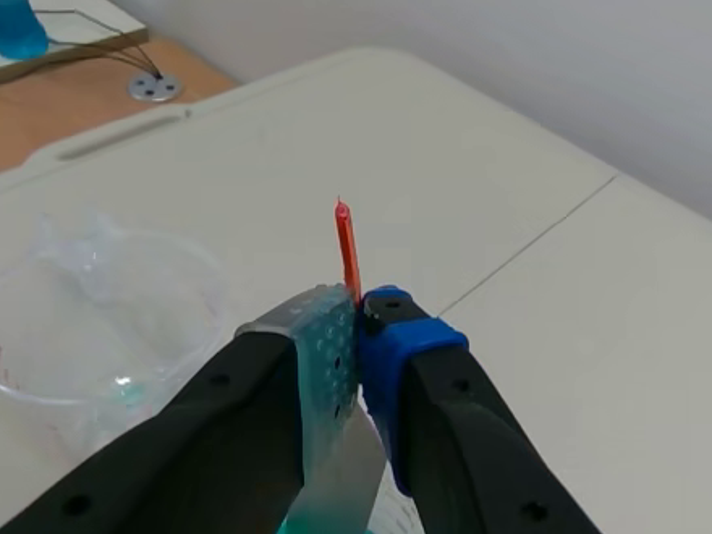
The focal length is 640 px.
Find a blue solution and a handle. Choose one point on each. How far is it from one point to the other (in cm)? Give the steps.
Blue solution: pixel (16, 33), depth ~ 85.4 cm
Handle: pixel (117, 131), depth ~ 47.0 cm
Offset across the image ~ 40.3 cm
Depth offset = 85.4 - 47.0 = 38.4 cm
Total distance = sqrt(offset across the image**2 + depth offset**2) = sqrt(40.3**2 + 38.4**2) = 55.7 cm
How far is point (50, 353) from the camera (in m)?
0.263
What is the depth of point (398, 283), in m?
0.398
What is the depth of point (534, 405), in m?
0.351
